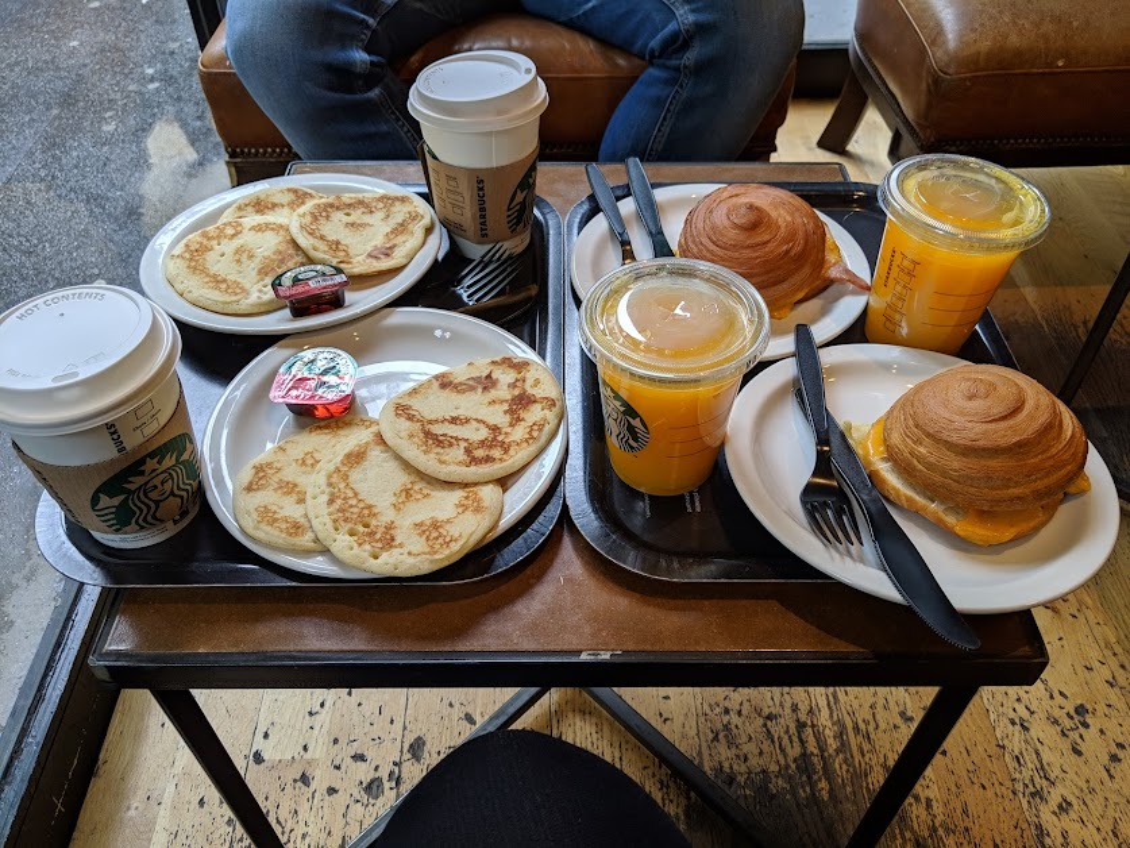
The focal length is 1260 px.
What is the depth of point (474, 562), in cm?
66.5
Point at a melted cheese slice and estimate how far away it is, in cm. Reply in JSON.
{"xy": [967, 517], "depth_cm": 65.8}
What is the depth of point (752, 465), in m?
0.697
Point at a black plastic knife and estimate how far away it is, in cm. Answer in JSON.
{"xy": [895, 544], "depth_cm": 63.6}
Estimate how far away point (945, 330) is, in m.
0.766
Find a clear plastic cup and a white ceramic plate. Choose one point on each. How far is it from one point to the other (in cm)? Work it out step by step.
Clear plastic cup: at (670, 365), depth ≈ 63.3 cm
White ceramic plate: at (949, 558), depth ≈ 65.9 cm
Offset in the image plane ≈ 17.9 cm
Depth offset = 65.9 - 63.3 = 2.6 cm
Distance = √(offset in the image plane² + depth offset²) = √(17.9² + 2.6²) = 18.1 cm
